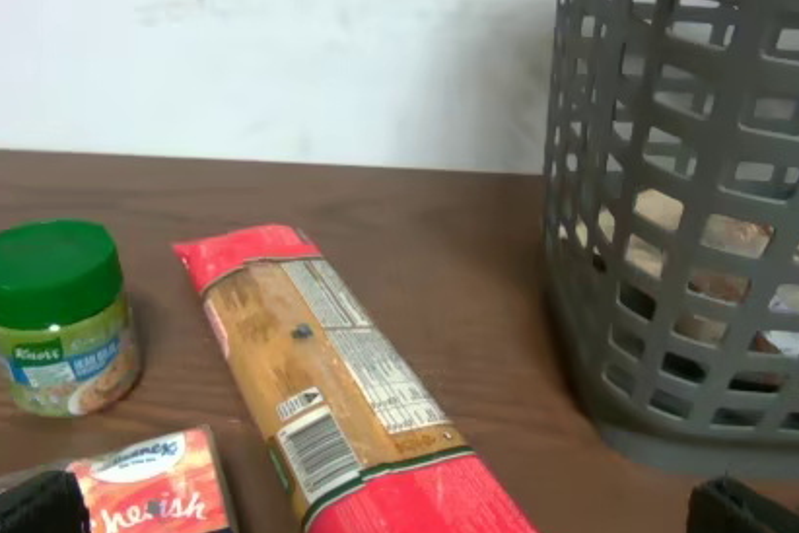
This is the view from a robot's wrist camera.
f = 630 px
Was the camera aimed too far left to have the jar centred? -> no
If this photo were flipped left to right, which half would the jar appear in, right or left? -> right
